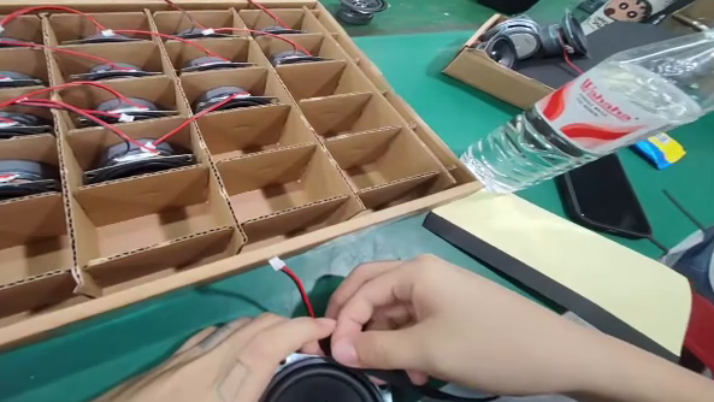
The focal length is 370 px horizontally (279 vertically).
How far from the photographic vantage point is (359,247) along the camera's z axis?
0.971 feet

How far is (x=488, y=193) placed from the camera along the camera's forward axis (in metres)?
0.37

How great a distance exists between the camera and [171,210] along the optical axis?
25.2cm

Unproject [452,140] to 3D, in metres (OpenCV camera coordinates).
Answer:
(0.102, -0.088, 0.416)

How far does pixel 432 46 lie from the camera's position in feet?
1.56

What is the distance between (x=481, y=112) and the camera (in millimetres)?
434

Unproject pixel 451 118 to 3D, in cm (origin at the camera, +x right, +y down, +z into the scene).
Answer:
(10.6, -12.2, 42.3)

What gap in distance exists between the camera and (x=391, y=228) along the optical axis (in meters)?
0.32

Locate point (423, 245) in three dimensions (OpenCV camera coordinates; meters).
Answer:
(0.048, 0.040, 0.316)

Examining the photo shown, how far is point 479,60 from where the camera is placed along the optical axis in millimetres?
404

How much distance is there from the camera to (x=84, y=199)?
7.39 inches

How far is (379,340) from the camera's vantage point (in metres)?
0.21
